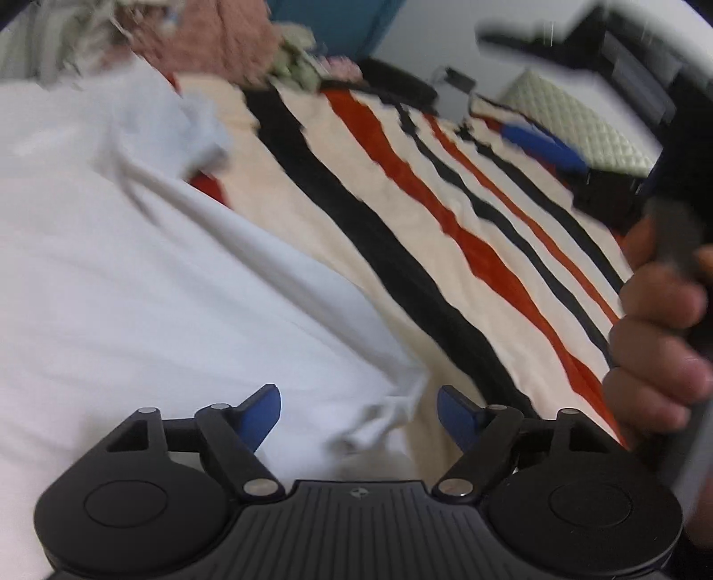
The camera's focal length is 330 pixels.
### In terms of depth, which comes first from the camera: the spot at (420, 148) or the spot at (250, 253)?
the spot at (250, 253)

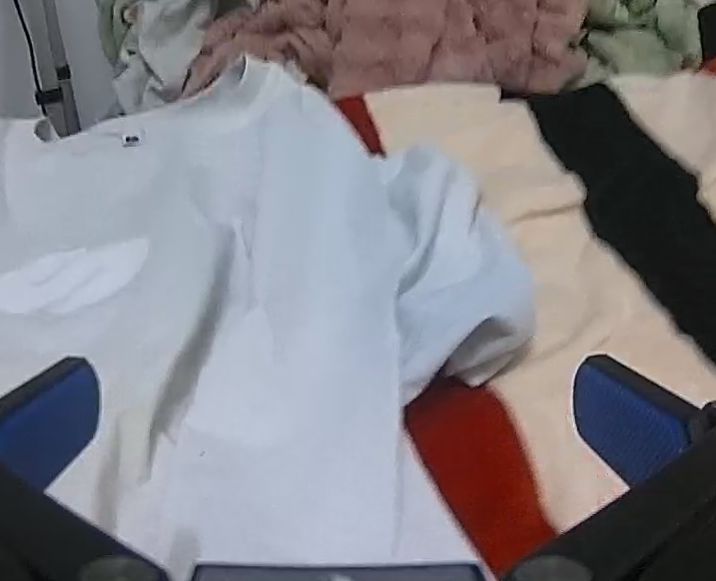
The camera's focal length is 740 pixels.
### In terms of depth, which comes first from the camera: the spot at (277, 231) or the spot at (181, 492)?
the spot at (181, 492)

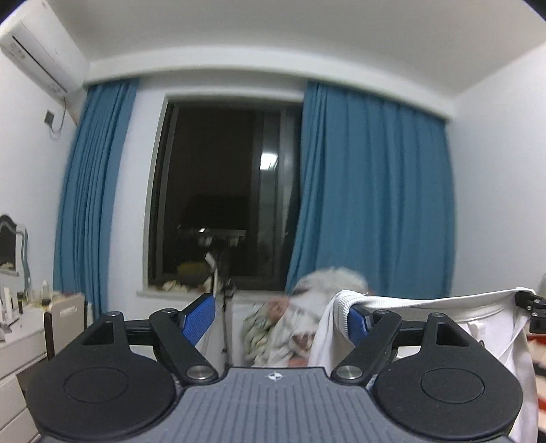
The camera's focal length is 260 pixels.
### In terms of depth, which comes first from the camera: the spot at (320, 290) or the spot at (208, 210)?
the spot at (320, 290)

